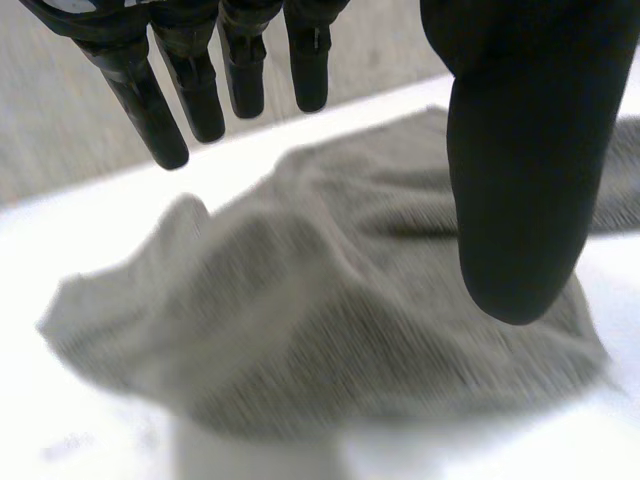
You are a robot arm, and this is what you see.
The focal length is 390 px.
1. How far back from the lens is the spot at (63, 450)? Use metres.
Approximately 0.206 m.
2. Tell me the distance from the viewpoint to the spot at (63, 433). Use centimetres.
Approximately 21.5 cm.
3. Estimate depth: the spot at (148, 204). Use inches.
Approximately 20.2 in.
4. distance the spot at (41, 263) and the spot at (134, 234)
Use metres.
Approximately 0.099 m.
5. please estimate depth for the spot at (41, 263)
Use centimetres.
Approximately 41.8 cm.
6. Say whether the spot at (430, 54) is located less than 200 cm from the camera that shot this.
Yes.
